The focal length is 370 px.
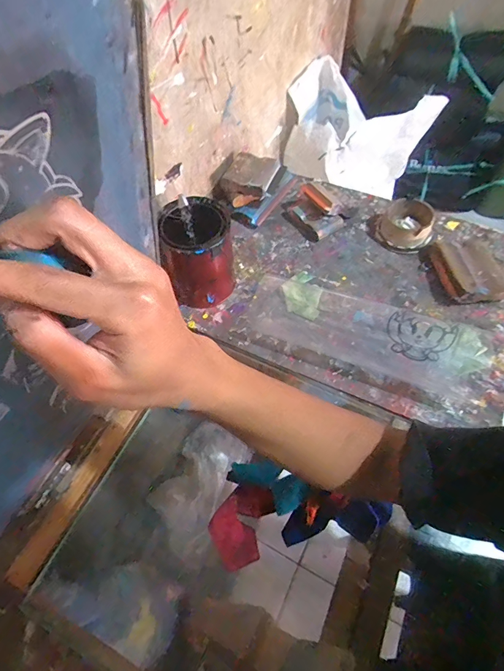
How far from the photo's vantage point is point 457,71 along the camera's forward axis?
150.7cm

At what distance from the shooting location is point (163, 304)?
0.185 meters

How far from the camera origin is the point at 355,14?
163.4cm

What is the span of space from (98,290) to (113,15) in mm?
139

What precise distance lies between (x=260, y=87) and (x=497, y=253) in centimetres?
53.1

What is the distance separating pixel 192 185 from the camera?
2.053ft

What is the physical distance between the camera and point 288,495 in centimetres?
43.6

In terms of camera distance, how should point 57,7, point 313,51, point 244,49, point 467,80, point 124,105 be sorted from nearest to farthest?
point 57,7 → point 124,105 → point 244,49 → point 313,51 → point 467,80

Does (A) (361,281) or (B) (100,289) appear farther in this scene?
(A) (361,281)

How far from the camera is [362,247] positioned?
26.20 inches

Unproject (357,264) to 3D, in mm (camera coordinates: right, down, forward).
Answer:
(186, -125, 646)

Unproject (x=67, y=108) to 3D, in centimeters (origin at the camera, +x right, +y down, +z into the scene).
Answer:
(-9.4, -11.6, 18.7)

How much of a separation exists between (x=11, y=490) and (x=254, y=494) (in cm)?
25.9

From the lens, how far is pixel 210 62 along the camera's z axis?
548 millimetres

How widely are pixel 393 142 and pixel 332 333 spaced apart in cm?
64.8

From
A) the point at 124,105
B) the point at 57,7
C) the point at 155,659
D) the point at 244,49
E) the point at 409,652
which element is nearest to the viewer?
the point at 57,7

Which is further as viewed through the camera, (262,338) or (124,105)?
(262,338)

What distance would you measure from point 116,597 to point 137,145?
0.790 meters

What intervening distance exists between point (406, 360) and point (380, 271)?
174 mm

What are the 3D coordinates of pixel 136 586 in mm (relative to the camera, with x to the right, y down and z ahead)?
(-228, 496, 724)

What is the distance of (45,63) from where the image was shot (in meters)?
0.163

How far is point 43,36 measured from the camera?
0.156m

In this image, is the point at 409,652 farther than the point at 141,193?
Yes
